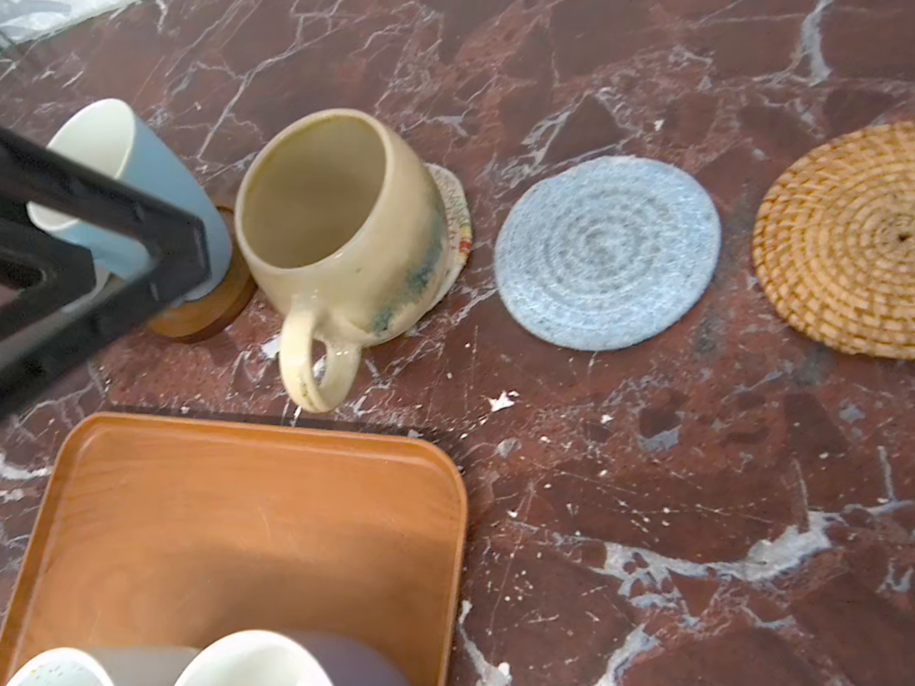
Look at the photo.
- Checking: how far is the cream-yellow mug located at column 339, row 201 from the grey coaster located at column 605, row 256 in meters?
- 0.145 m.
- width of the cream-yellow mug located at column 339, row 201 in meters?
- 0.093 m.
